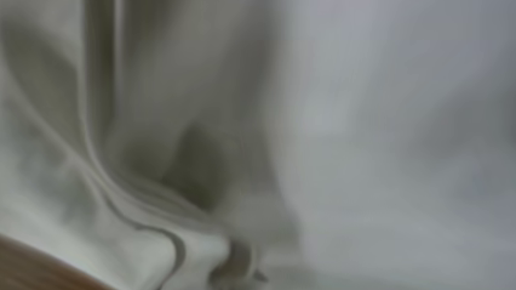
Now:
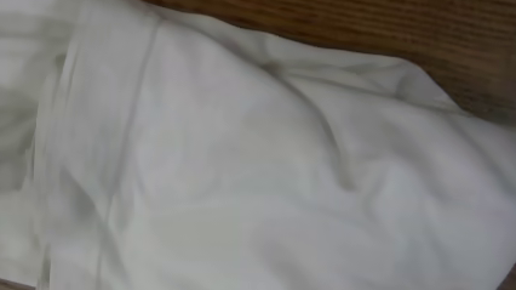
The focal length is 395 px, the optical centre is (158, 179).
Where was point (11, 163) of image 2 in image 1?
out of view
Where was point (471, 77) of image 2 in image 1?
out of view
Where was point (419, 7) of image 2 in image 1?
out of view
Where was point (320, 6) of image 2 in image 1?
out of view
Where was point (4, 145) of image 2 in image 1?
out of view
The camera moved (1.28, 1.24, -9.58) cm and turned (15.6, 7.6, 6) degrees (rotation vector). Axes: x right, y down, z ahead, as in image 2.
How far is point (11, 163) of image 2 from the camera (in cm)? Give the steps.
Same point in image 1: out of view, so can't triangulate
Depth by eye ≈ 21.6 cm
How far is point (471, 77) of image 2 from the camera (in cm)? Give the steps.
Same point in image 1: out of view, so can't triangulate
Depth by eye ≈ 16.6 cm
